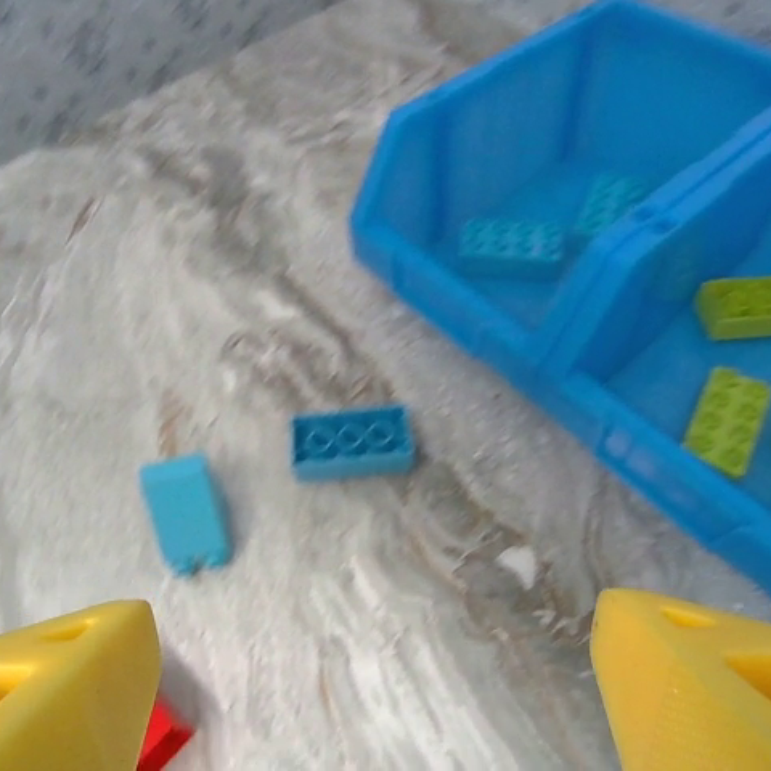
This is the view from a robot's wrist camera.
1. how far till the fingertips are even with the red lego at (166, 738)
~10.4 cm
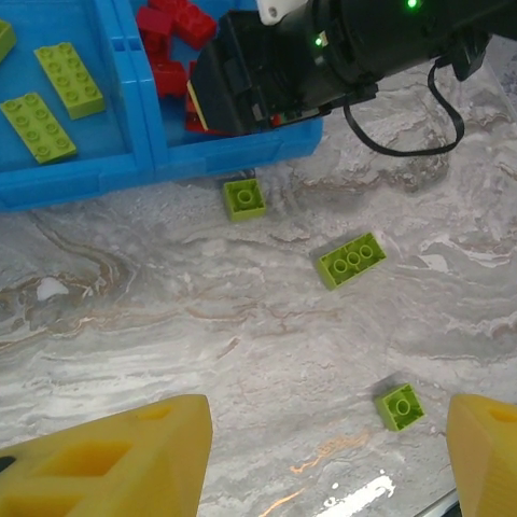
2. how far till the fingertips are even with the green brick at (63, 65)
~33.8 cm
